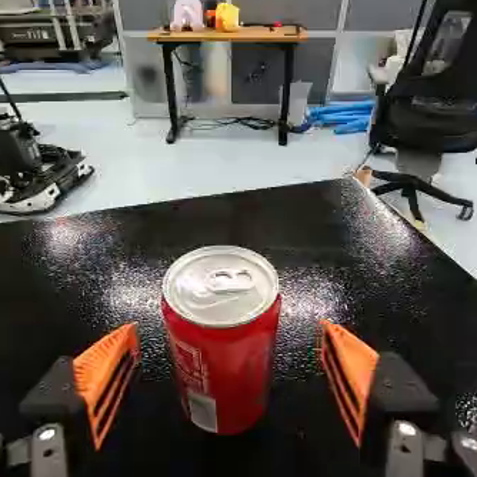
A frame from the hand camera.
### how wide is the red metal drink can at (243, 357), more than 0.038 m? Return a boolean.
True

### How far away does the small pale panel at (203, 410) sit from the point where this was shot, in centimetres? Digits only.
18.6

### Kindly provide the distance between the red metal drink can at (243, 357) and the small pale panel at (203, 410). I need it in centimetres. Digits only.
5.0

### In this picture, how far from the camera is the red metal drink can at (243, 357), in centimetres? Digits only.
15.7

